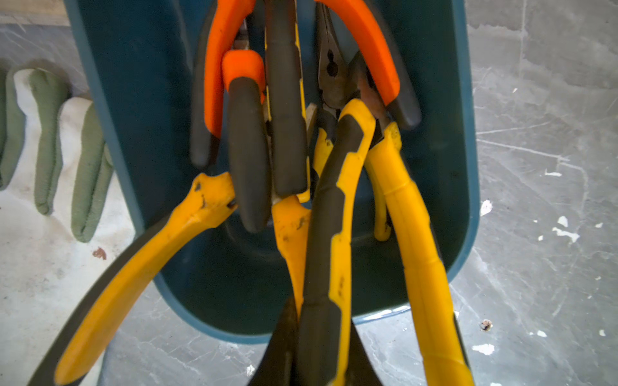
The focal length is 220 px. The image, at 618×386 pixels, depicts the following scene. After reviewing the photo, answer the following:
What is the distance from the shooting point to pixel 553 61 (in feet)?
0.522

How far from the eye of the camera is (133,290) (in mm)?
84

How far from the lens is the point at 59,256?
16.0 cm

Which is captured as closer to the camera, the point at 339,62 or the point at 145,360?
the point at 339,62

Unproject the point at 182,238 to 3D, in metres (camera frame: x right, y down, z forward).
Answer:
(-0.055, 0.021, 0.092)

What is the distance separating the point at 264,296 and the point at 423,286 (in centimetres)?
9.5

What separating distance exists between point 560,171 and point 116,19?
0.307 metres

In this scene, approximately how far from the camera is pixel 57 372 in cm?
7.1

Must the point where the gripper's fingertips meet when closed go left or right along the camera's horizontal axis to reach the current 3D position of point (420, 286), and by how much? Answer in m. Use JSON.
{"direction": "right", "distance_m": 0.044}

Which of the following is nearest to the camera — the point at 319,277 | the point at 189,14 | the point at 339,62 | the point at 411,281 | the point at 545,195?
the point at 319,277

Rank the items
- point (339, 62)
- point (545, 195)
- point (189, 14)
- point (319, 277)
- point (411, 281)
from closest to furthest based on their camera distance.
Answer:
point (319, 277), point (411, 281), point (339, 62), point (189, 14), point (545, 195)

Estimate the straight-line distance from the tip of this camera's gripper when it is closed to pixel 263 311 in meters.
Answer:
0.046

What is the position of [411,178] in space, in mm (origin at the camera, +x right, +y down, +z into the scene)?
(46, -3, 99)

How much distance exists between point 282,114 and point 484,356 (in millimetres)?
257

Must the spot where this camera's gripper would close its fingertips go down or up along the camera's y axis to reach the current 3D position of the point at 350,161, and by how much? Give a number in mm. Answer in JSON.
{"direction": "up", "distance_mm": 59}

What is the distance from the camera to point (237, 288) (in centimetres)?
13.8

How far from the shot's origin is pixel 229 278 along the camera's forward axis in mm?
142

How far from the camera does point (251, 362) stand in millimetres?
189

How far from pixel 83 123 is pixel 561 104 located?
0.343 metres

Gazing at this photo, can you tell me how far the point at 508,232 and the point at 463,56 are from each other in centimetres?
15.1

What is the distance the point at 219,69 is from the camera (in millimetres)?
98

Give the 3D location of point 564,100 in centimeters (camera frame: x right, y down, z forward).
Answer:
(19.2, -6.1, 16.3)

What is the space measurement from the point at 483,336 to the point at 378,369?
0.095 m

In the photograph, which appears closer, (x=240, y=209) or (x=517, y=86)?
(x=240, y=209)

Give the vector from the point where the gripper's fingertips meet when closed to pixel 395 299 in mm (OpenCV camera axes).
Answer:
(43, 4, 16)

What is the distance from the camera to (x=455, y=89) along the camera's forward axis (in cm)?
10.2

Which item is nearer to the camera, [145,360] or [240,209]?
[240,209]
